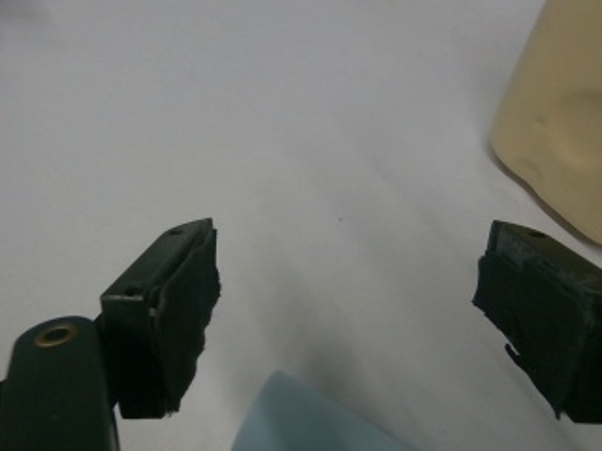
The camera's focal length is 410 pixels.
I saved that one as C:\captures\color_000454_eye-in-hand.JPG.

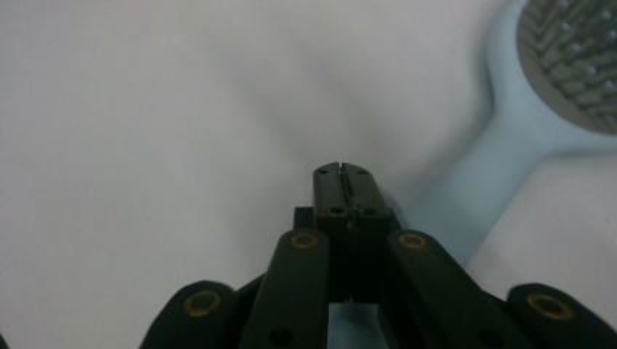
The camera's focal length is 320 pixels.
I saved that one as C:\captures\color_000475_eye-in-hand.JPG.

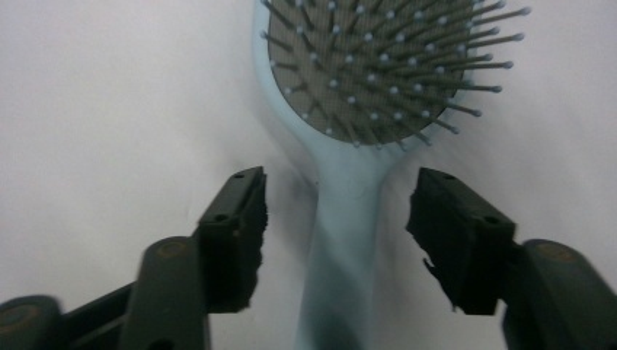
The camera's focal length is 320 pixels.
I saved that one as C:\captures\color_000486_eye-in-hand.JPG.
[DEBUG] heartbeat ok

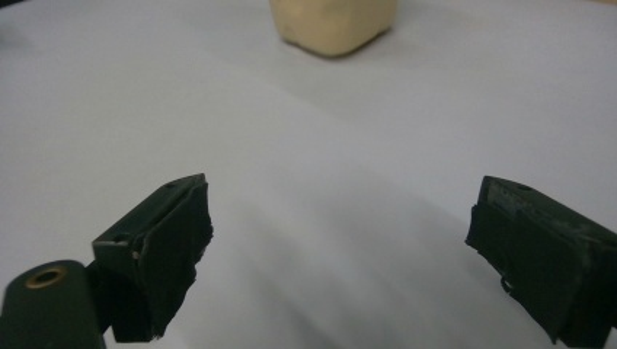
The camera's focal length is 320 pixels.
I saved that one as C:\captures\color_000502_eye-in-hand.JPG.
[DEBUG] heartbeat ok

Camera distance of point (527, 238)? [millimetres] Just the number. 68
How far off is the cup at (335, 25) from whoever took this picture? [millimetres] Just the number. 221
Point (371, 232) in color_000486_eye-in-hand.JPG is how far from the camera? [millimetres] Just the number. 89
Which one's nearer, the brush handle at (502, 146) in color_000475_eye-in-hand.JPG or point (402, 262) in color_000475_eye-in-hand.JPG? point (402, 262) in color_000475_eye-in-hand.JPG
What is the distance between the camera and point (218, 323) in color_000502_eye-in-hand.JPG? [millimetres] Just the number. 128
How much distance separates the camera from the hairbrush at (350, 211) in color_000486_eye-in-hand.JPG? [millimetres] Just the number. 87
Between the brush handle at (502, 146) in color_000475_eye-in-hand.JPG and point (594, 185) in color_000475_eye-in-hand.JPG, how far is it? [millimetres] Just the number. 40
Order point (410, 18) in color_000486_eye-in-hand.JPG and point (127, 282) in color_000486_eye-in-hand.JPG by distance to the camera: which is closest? point (410, 18) in color_000486_eye-in-hand.JPG
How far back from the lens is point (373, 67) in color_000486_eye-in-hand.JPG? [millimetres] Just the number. 76
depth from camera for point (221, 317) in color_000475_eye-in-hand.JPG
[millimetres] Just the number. 52
